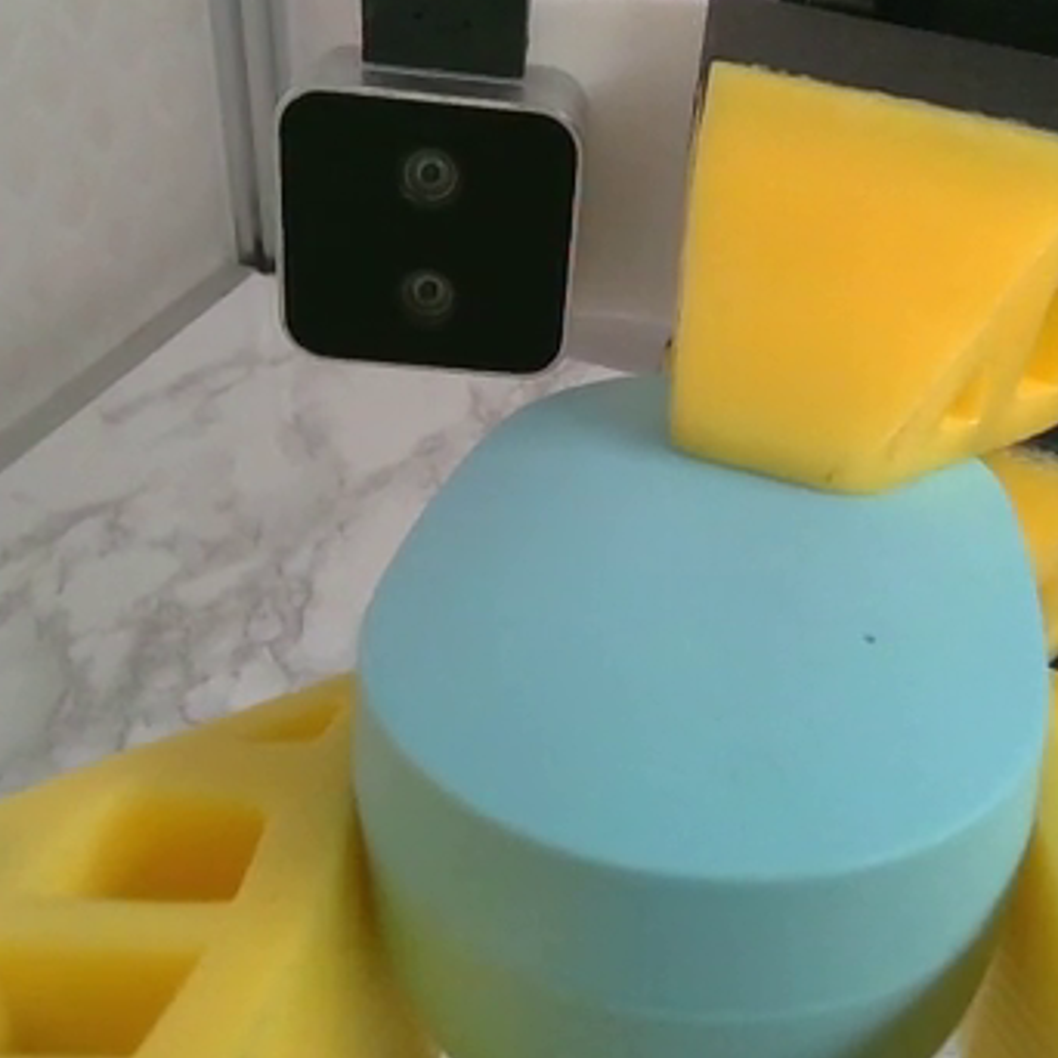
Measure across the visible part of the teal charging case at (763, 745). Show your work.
Physical size: about 3.6 cm
Endpoints: (357, 745), (1040, 745)
Size in pixels = 1040 - 357 = 683 px
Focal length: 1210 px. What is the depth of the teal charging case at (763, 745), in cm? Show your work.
Distance = focal length * physical size / size in pixels = 1210 * 3.6 / 683 = 6.4 cm
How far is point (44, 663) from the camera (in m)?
0.521
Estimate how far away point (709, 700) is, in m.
0.063
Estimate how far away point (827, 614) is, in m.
0.070
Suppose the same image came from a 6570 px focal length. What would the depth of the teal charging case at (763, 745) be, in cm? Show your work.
Distance = focal length * physical size / size in pixels = 6570 * 3.6 / 683 = 34.6 cm
